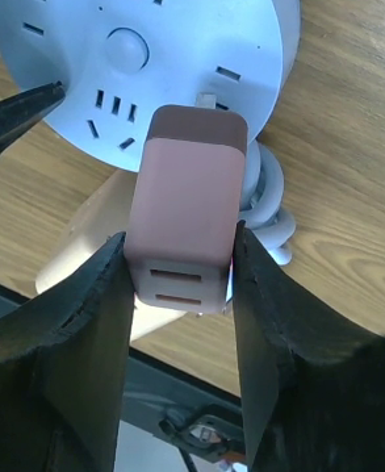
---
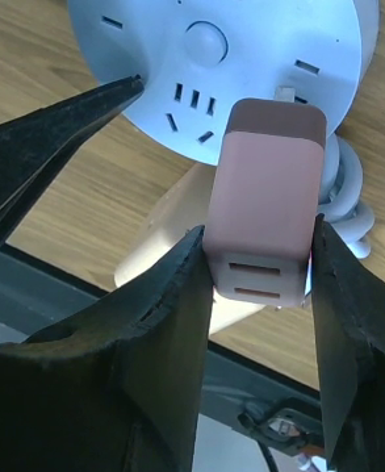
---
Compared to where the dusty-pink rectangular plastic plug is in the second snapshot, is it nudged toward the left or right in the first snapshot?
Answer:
left
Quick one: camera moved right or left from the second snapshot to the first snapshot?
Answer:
right
